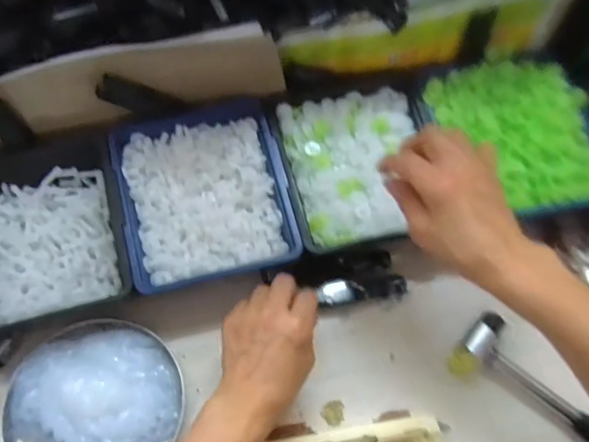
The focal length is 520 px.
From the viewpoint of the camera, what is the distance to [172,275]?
0.44 m

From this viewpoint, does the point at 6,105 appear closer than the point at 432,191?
No

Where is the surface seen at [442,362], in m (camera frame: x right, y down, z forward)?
(0.126, 0.121, 0.445)

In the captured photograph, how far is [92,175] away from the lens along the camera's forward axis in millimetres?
493

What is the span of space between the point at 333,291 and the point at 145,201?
18.9 cm

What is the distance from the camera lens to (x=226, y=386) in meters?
0.37

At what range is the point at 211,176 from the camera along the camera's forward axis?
1.570 ft

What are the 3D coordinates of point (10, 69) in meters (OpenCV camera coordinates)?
(-0.243, -0.128, 0.437)

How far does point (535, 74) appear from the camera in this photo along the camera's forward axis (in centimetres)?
52.4

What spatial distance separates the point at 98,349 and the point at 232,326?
0.13m

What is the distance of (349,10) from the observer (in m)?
0.45

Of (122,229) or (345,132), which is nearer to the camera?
(122,229)

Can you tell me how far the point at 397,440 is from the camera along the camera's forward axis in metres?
0.40

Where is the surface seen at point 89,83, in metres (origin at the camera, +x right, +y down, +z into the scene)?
(-0.180, -0.120, 0.455)

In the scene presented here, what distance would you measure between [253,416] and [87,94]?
31.3 cm

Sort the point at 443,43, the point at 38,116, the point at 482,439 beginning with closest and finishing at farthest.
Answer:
the point at 482,439, the point at 38,116, the point at 443,43

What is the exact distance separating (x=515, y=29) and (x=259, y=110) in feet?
0.83

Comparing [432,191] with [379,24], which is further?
[379,24]

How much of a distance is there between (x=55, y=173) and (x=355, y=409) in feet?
1.14

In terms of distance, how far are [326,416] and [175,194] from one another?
0.768 ft

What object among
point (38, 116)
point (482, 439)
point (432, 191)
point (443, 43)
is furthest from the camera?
point (443, 43)

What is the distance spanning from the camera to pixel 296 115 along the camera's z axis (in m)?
0.50

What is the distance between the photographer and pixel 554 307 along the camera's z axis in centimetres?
33.1
